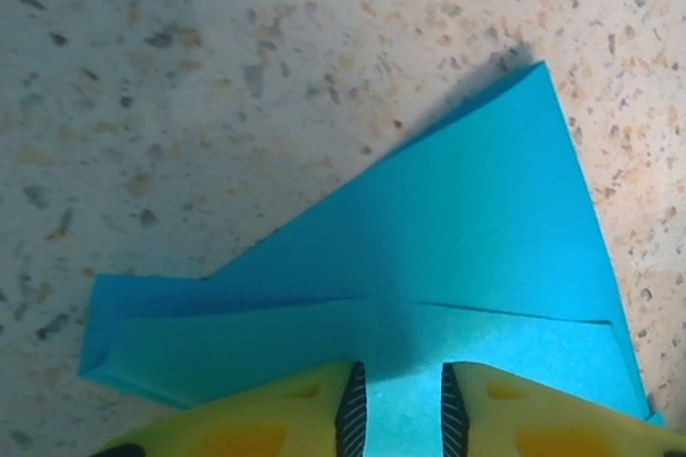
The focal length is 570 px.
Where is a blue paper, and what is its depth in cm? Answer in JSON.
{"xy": [460, 252], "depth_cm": 9.6}
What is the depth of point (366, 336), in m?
0.091
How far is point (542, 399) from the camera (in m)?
0.075
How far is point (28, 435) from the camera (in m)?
0.072
